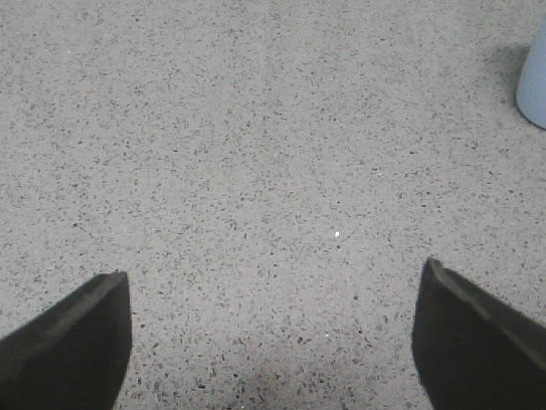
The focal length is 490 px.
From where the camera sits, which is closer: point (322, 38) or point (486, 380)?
point (486, 380)

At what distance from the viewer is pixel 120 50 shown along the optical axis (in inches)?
15.26

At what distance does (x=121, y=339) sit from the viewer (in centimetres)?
10.7

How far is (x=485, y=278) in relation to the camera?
29.6 centimetres

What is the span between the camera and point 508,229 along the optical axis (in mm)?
315

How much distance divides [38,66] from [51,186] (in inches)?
4.53

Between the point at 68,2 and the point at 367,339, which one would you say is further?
the point at 68,2

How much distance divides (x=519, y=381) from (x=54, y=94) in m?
0.361

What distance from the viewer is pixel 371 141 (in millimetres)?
348

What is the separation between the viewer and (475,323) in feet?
0.293

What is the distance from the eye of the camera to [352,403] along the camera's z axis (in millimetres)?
257

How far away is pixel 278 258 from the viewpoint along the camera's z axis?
0.297m

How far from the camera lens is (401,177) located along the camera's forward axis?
0.333m

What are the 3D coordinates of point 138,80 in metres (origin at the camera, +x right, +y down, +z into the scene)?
(-0.102, -0.094, 0.371)

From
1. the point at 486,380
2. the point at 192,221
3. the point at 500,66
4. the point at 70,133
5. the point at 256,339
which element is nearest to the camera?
the point at 486,380

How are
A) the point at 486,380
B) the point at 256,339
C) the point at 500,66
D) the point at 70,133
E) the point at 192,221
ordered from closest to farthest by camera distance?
the point at 486,380 < the point at 256,339 < the point at 192,221 < the point at 70,133 < the point at 500,66

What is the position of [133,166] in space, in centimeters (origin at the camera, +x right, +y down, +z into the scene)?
(-9.3, -2.6, 32.9)

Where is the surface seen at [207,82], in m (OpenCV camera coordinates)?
(-0.050, -0.093, 0.373)

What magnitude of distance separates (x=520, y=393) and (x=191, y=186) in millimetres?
265

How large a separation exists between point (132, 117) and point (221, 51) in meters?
0.094

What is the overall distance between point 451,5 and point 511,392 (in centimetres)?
42.9

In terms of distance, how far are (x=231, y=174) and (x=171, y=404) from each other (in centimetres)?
14.4

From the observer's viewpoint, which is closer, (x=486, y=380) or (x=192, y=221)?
(x=486, y=380)
